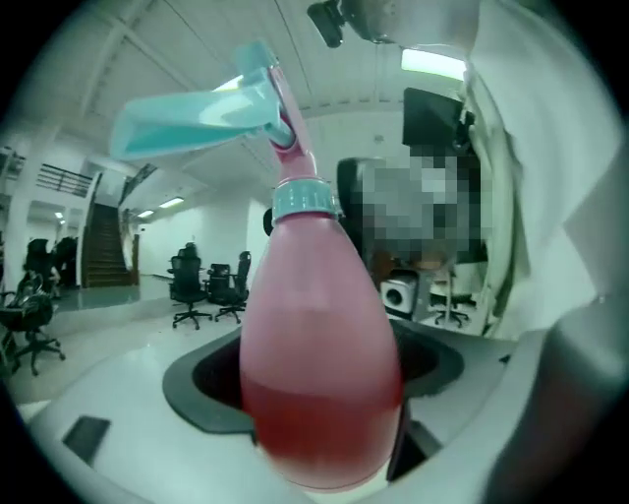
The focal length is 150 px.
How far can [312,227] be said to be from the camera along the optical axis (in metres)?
0.07

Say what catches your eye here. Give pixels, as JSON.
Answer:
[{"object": "pink spray bottle", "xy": [319, 364]}, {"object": "teal collar", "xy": [305, 200]}]

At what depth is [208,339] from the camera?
138.2cm

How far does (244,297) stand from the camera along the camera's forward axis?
7.399 feet
